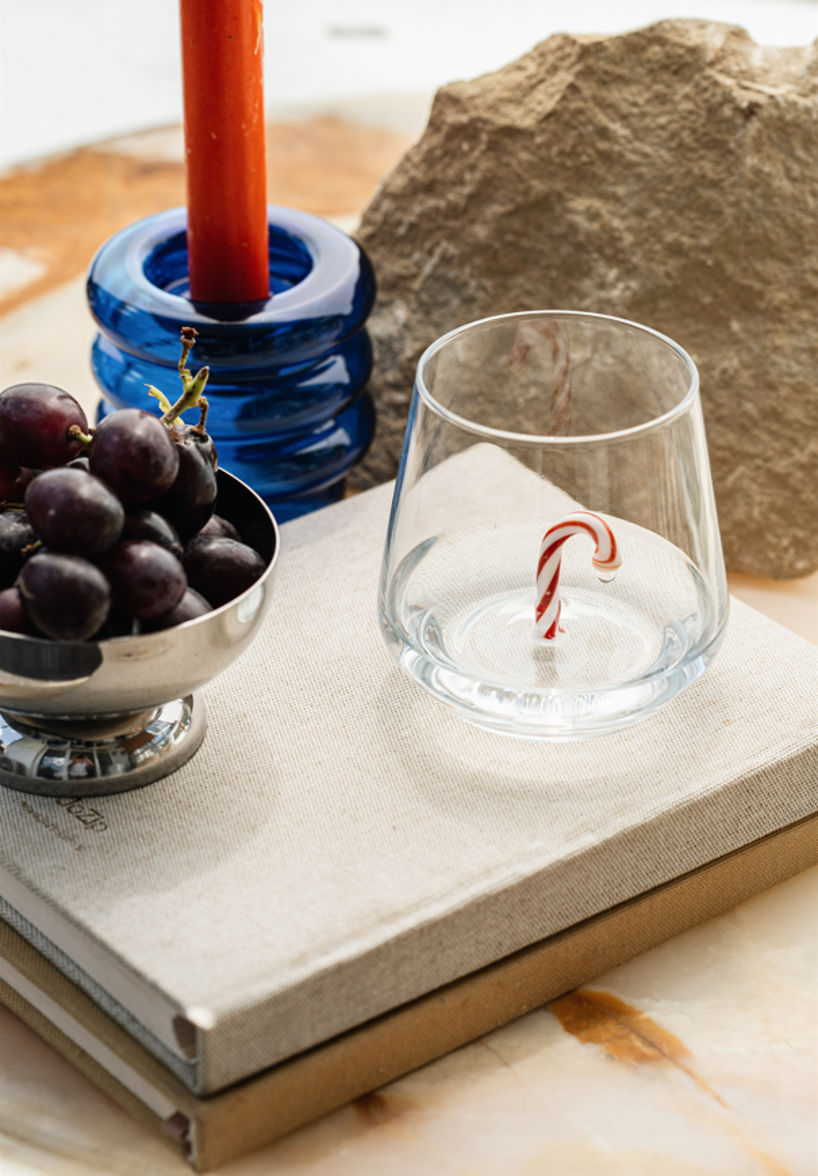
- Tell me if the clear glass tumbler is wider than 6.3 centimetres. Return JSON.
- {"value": true}
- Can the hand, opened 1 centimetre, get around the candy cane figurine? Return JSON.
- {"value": false}
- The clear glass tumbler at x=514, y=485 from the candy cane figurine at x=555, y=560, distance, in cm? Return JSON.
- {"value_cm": 3.5}
